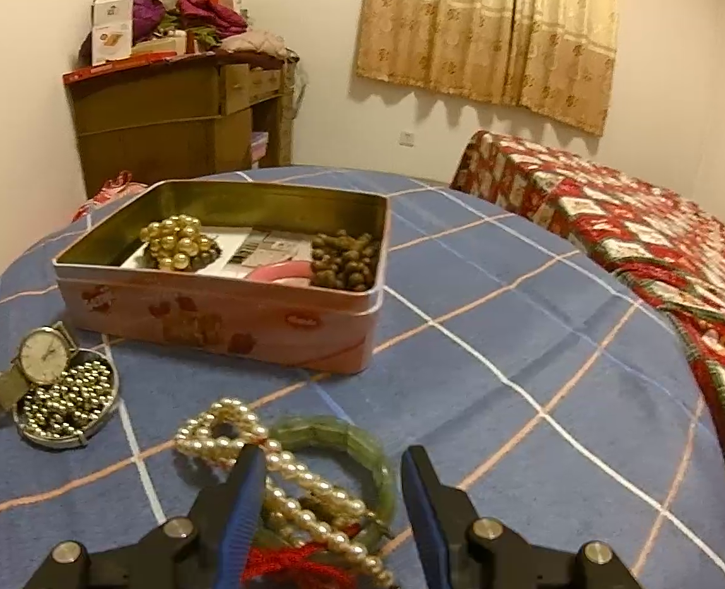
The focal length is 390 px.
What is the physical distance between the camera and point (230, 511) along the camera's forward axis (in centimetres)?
7.3

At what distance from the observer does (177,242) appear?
0.250 meters

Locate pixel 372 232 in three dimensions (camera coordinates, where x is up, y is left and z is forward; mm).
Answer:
(51, -8, 312)

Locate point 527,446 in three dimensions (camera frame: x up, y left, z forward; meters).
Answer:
(-0.070, -0.082, 0.166)

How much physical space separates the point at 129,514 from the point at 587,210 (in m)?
0.733

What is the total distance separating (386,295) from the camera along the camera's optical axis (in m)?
0.264

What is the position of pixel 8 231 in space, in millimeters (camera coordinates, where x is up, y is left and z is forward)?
(252, 1048, 796)

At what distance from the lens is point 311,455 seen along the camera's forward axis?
0.152m

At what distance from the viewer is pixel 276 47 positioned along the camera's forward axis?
1.402 m

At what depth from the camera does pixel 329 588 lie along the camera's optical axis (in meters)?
0.097

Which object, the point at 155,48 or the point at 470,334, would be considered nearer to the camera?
the point at 470,334

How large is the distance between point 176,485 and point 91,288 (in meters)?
0.127

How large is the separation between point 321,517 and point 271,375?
8.5 centimetres

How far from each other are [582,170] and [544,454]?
1.110 m

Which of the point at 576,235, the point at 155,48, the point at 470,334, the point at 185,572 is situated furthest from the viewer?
the point at 155,48

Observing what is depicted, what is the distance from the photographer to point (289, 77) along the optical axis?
1.838 metres

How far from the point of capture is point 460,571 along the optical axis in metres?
0.060

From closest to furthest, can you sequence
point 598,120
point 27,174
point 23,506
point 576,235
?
point 23,506, point 576,235, point 27,174, point 598,120

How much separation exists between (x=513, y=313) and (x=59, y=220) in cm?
143.3

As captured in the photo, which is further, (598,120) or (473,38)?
(598,120)

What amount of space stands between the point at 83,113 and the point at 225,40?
2.084ft

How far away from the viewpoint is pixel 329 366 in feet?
0.636

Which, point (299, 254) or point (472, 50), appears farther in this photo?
point (472, 50)
